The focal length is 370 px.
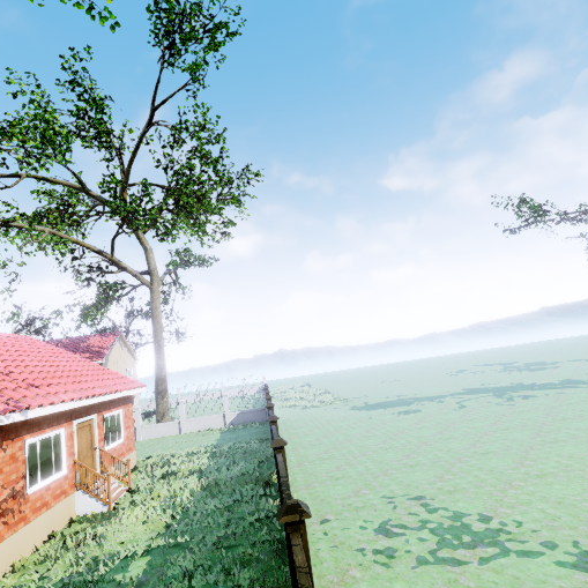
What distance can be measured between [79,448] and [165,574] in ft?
23.1

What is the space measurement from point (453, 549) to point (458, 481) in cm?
373

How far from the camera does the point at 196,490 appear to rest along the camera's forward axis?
12.0 m

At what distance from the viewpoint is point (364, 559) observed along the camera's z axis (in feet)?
23.4

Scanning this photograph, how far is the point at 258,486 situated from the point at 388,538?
5.19 meters

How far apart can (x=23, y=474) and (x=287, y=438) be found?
12270 mm

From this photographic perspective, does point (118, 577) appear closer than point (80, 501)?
Yes

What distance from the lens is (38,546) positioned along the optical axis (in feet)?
31.6

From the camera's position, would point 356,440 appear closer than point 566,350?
Yes

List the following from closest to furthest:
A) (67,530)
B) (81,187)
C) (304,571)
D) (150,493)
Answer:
(304,571) < (67,530) < (150,493) < (81,187)

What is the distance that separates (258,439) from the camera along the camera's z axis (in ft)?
64.2

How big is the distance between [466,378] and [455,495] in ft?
102

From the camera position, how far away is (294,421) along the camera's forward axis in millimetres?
24421

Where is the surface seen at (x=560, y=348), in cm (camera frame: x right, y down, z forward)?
(4365, 909, 6145)

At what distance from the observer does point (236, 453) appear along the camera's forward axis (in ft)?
55.5

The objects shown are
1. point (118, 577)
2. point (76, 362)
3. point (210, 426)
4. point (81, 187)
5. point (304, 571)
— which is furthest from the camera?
point (81, 187)

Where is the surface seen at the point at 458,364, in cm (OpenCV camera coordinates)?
(2523, 1105, 5737)

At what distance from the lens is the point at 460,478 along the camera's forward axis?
10.6m

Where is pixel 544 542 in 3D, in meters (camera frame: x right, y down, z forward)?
(4.73, 4.71, 6.97)

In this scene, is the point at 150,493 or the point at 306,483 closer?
the point at 306,483

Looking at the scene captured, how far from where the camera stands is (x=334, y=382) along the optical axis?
54823 mm

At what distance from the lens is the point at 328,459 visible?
14.4m

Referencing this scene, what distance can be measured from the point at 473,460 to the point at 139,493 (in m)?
11.7
